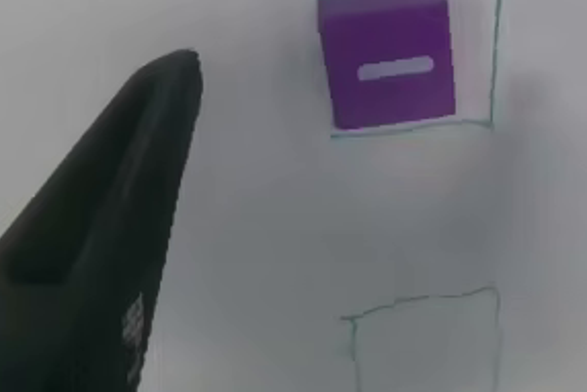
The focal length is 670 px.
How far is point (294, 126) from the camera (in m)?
0.179
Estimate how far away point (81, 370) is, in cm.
7.6
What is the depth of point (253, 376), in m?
0.223
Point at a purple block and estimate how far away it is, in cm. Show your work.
Pixel: (384, 25)
Edge pixels: (326, 64), (450, 46)
Size in pixels = sqrt((450 - 326)^2 + (64 - 46)^2) = 125 px
True size: about 2.9 cm
Distance = focal length * true size / size in pixels = 670 * 2.9 / 125 = 15.5 cm
